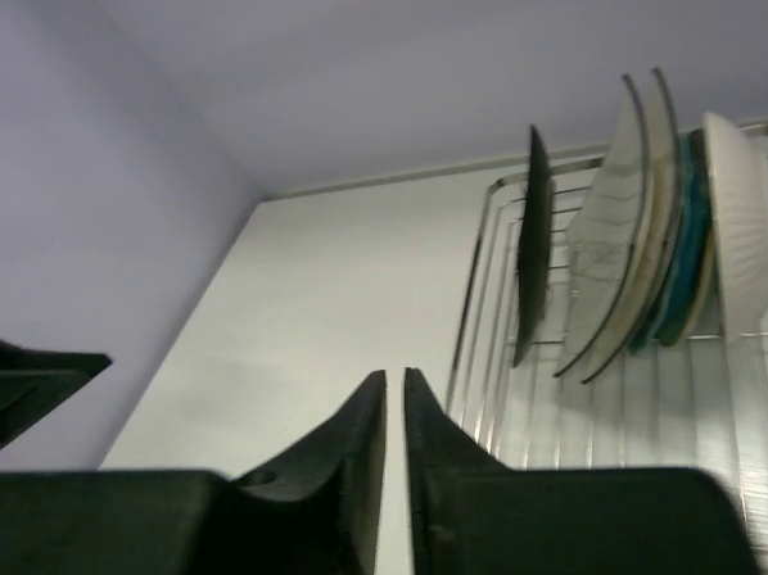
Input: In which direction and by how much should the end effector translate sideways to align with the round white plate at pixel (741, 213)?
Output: It comes to 0.23 m to the right.
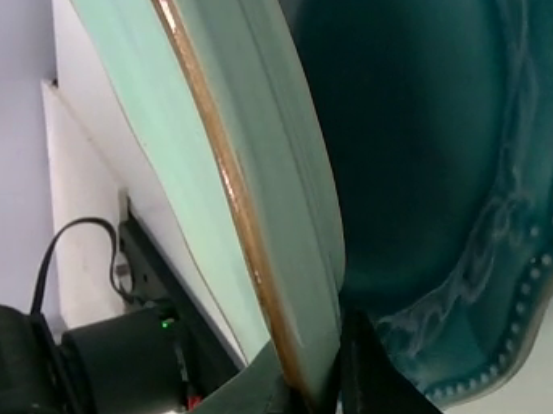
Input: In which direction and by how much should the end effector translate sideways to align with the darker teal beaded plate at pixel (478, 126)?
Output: It comes to 0.04 m to the right.
